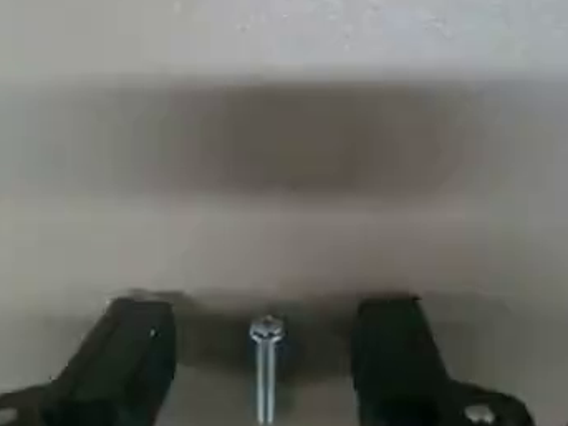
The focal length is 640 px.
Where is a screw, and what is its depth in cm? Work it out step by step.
Location: (265, 378)
Edges: (266, 315), (266, 425)
Span in the image = 425 - 315 = 110 px
Real span ≈ 3.0 cm
Distance from the camera = focal length · real span / span in the image = 640 · 3.0 / 110 = 17.5 cm
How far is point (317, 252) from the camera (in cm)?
16.3
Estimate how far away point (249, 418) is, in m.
0.167
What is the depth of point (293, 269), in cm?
16.3
